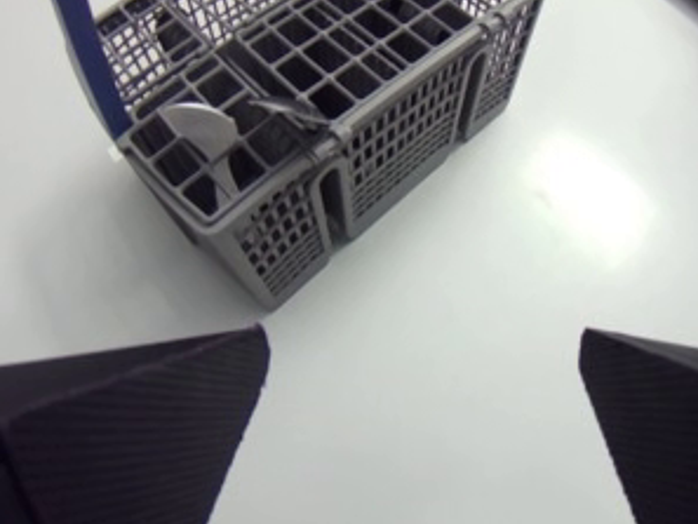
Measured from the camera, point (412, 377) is 284 millimetres away.
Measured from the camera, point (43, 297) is 311 millimetres away.
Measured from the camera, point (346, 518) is 259 millimetres away.
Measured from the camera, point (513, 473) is 261 millimetres away.
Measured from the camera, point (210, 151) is 198 millimetres away.
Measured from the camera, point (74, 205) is 333 millimetres away.
